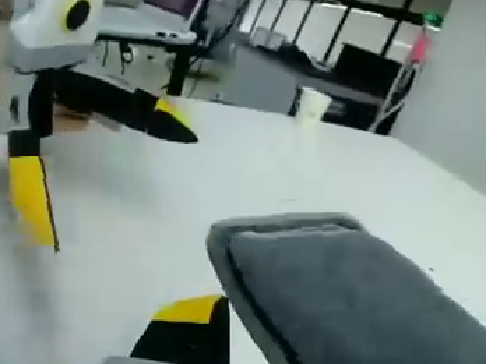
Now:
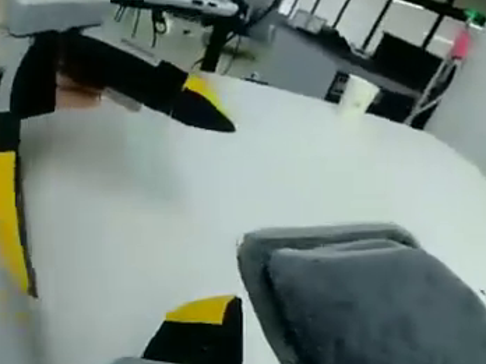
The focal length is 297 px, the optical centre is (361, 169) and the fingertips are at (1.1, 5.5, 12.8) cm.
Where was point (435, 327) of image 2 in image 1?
[389, 304]
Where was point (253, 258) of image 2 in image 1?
[221, 244]
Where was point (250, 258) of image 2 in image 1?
[218, 245]
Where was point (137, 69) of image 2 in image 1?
[118, 96]
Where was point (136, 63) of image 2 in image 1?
[117, 92]
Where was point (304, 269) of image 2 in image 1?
[261, 247]
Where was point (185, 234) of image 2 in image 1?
[163, 228]
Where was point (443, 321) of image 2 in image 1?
[396, 299]
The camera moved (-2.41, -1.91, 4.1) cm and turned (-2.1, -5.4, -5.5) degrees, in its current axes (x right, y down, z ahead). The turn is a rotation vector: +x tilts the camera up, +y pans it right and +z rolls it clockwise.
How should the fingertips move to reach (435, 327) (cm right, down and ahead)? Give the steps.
Same point in image 1: (389, 304)
Lens distortion: too large to triangulate
Estimated depth ≈ 17.8 cm
Right of the camera ≈ 5.0 cm
Down from the camera ≈ 10.8 cm
From the fingertips = (right, down, depth) - fingertips = (5.0, 10.8, 17.8) - (1.1, 5.5, 12.8) = (3.9, 5.3, 5.0) cm
Between the fingers? no
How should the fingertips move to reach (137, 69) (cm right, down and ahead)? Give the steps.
Same point in image 1: (118, 96)
Lens distortion: too large to triangulate
Estimated depth ≈ 13.5 cm
Right of the camera ≈ -13.8 cm
Down from the camera ≈ -6.2 cm
From the fingertips = (right, down, depth) - fingertips = (-13.8, -6.2, 13.5) - (1.1, 5.5, 12.8) = (-14.9, -11.7, 0.7) cm
Between the fingers? no
